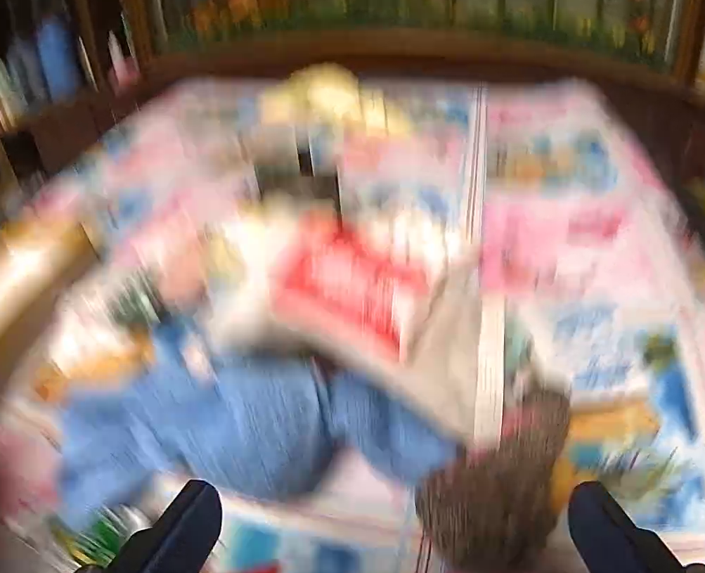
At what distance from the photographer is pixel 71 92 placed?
136.9 cm

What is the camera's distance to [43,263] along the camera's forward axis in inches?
10.98

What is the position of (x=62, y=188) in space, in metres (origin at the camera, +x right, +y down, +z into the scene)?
(-0.389, -0.148, 0.479)

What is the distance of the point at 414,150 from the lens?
436mm

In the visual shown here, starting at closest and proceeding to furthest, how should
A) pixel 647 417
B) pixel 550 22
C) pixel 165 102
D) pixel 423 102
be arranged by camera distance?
pixel 647 417, pixel 423 102, pixel 165 102, pixel 550 22

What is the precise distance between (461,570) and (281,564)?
0.249 ft

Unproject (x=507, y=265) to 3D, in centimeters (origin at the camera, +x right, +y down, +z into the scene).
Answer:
(10.5, -1.7, 28.4)

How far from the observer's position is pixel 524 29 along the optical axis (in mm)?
1088

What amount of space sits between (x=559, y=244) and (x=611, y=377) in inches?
5.15

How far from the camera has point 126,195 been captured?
1.426 ft

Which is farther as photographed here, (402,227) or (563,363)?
(402,227)

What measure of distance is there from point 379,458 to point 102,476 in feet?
0.489

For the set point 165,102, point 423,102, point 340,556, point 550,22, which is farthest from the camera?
point 550,22

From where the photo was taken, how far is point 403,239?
0.895 ft

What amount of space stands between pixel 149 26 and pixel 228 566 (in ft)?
5.644

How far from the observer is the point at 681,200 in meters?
0.323

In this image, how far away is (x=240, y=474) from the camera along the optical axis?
0.180 m

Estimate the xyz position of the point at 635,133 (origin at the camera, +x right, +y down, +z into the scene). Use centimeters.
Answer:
(34.2, -20.9, 43.6)

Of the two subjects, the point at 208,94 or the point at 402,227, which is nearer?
the point at 402,227

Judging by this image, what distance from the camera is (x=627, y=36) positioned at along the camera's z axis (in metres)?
0.981

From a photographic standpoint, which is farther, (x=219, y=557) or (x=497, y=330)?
(x=497, y=330)

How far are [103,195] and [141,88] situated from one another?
4.059ft

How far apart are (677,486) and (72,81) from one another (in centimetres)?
203.1
